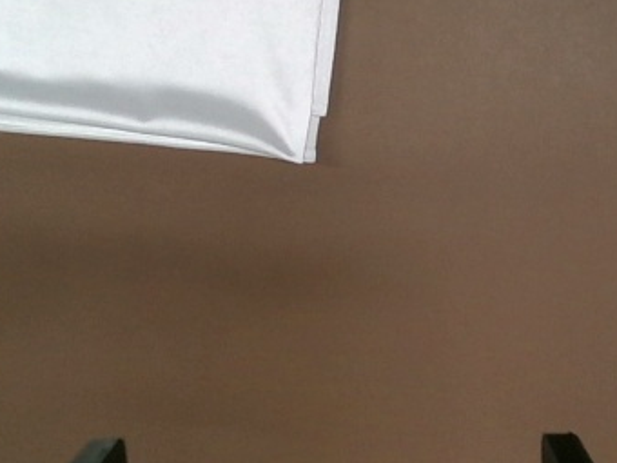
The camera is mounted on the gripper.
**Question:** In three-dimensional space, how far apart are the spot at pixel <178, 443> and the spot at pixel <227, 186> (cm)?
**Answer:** 23.0

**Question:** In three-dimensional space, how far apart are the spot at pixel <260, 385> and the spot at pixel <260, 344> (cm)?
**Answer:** 3.7

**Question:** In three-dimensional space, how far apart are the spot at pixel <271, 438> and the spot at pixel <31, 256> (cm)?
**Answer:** 25.4

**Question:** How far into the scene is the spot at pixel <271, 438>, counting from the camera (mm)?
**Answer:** 617

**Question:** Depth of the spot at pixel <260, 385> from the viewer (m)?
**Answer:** 0.610

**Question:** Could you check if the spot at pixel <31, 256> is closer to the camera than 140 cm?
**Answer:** yes

